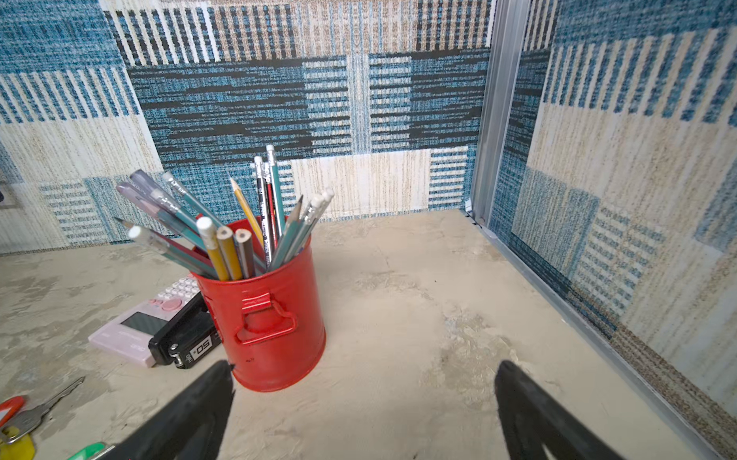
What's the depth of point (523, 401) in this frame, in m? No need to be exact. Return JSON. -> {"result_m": 0.08}
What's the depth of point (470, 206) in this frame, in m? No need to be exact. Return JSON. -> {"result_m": 0.53}
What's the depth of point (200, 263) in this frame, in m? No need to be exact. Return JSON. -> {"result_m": 0.17}
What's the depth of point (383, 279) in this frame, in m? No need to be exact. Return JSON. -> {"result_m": 0.35}
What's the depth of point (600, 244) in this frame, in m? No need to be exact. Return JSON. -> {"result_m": 0.31}
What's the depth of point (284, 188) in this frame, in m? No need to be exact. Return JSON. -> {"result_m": 0.49}
